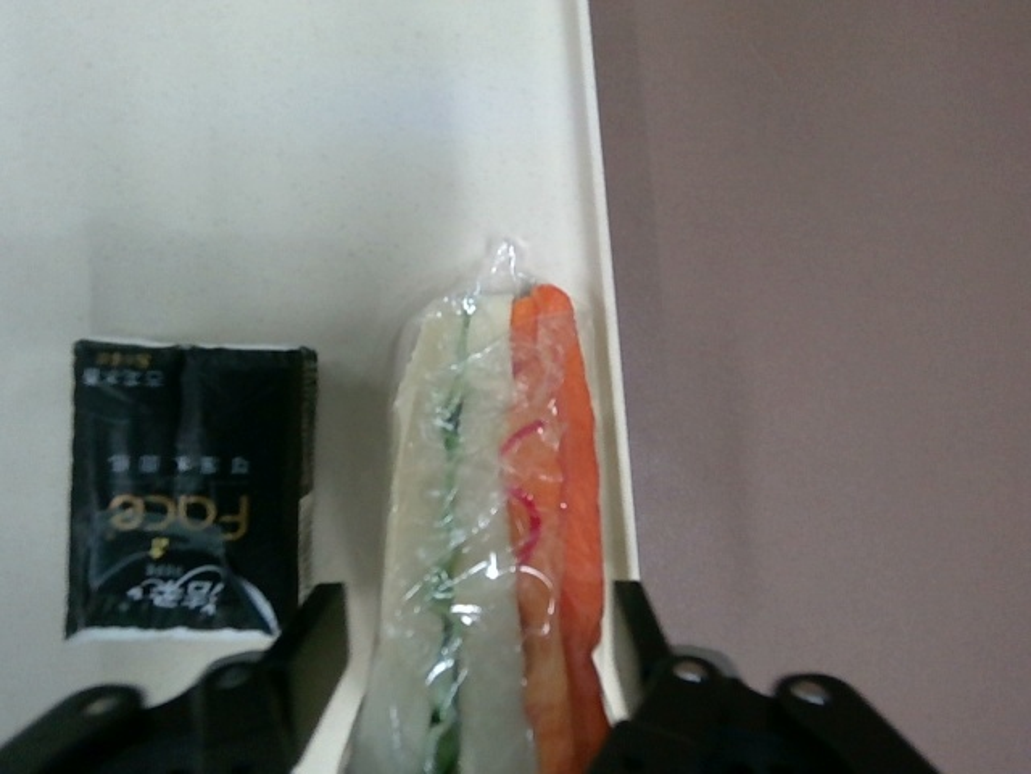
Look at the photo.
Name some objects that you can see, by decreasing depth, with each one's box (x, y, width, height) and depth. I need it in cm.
black tissue packet: [66, 340, 251, 295]; 14.8 cm
plastic-wrapped sandwich: [348, 247, 261, 527]; 13.7 cm

